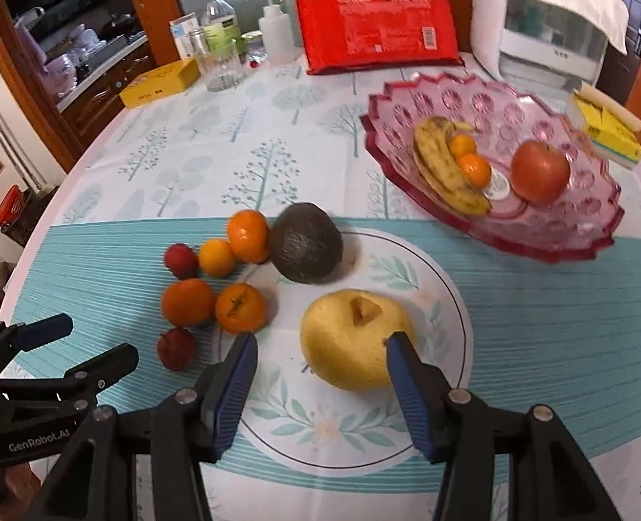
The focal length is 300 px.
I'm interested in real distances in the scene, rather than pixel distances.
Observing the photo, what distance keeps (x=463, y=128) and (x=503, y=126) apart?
0.066 metres

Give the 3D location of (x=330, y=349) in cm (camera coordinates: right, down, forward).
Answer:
(0.5, 5.0, 16.3)

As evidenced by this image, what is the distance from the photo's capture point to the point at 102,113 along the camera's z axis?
1075 millimetres

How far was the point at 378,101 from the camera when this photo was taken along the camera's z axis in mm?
265

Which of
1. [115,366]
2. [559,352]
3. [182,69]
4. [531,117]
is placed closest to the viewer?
[115,366]

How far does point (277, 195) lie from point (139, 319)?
18.8cm

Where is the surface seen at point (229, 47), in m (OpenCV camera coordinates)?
(-0.164, -0.382, 0.418)

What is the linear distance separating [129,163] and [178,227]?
212 millimetres

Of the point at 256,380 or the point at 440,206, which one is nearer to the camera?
the point at 440,206

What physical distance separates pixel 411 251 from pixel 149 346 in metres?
0.249

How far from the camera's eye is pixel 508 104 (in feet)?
0.929

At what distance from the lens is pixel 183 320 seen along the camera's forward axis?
21.0 centimetres

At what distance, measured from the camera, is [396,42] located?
39.4cm

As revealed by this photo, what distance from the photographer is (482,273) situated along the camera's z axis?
0.756 feet

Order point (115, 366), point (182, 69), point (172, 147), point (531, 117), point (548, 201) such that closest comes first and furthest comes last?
point (115, 366), point (548, 201), point (531, 117), point (172, 147), point (182, 69)

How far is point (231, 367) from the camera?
0.091 meters

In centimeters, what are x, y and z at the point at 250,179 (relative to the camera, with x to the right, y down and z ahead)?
(-7.8, -9.0, 32.1)

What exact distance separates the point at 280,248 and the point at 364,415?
0.134 meters

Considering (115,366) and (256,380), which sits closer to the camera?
(115,366)

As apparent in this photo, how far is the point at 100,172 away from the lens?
1.312 ft

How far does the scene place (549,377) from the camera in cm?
17.4

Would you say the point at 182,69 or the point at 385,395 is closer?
the point at 385,395

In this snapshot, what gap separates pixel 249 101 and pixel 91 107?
1254 millimetres
